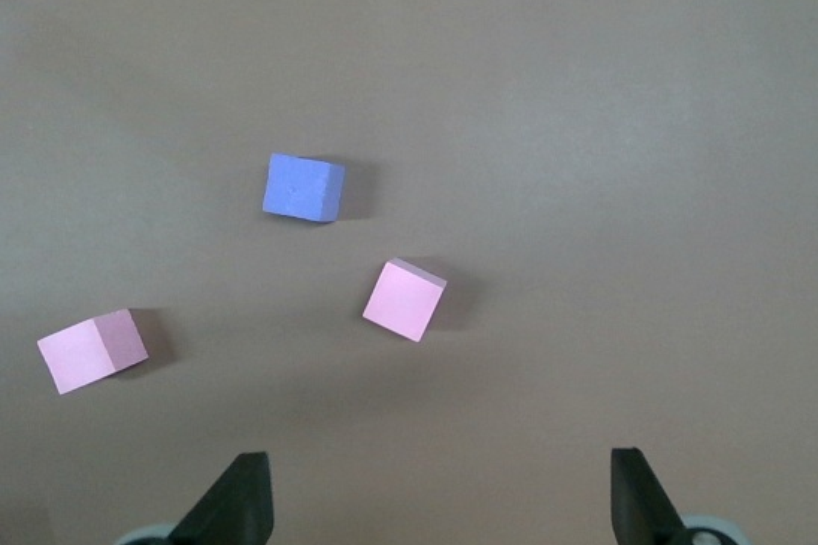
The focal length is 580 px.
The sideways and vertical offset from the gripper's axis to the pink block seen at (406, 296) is 59 mm left and 36 mm down.
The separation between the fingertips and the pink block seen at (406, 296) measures 411 mm.
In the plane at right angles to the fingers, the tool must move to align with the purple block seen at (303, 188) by 157 mm left and 70 mm up.
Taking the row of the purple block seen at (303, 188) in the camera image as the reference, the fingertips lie below it.
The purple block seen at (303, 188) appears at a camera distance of 559 mm.
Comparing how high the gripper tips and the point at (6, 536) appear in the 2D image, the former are higher.
